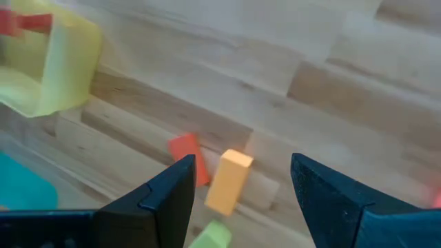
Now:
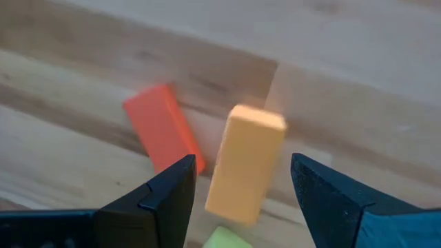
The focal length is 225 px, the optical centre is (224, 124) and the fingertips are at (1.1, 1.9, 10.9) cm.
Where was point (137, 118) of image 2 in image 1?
[174, 149]
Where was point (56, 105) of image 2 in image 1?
[132, 136]
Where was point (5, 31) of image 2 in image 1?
[113, 95]
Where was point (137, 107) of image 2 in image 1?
[175, 143]
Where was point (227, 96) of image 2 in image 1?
[224, 143]
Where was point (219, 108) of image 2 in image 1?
[219, 149]
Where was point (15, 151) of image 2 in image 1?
[103, 159]
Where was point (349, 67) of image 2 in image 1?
[288, 136]
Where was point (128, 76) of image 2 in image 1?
[173, 126]
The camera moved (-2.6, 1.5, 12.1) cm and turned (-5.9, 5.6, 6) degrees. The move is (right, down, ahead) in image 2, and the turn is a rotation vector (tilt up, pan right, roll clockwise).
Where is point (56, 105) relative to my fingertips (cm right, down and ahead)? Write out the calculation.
Same point in image 1: (132, 136)
Lens distortion: small
Corrected for the turn = (132, 136) rotated by (5.9, -5.6, -6) degrees = (106, 124)
Disparity in x = 106 - 56 = 50 px
Pixels from centre = 106 - 224 = -118 px
Depth = (focal length * move right - pixels from centre * move ahead) / disparity = (225 * (-2.6) - (-118) * 12.1) / 50 = (-585 - (-1427.8)) / 50 = 842.8 / 50 = 16.9 cm
Right of the camera ≈ -12.9 cm
Down from the camera ≈ -1.5 cm
Offset = (right, down, depth) - fingertips = (-12.9, -1.5, 16.9) - (1.1, 1.9, 10.9) = (-14.0, -3.4, 6.0) cm
Between the fingers? no
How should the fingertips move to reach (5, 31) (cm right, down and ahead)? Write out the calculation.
Same point in image 1: (113, 95)
Lens distortion: small
Corrected for the turn = (113, 95) rotated by (5.9, -5.6, -6) degrees = (78, 83)
Disparity in x = 78 - 5 = 73 px
Pixels from centre = 78 - 224 = -146 px
Depth = (focal length * move right - pixels from centre * move ahead) / disparity = (225 * (-2.6) - (-146) * 12.1) / 73 = (-585 - (-1766.6)) / 73 = 1181.6 / 73 = 16.2 cm
Right of the camera ≈ -16.0 cm
Down from the camera ≈ -6.8 cm
Offset = (right, down, depth) - fingertips = (-16.0, -6.8, 16.2) - (1.1, 1.9, 10.9) = (-17.1, -8.7, 5.3) cm
Between the fingers? no
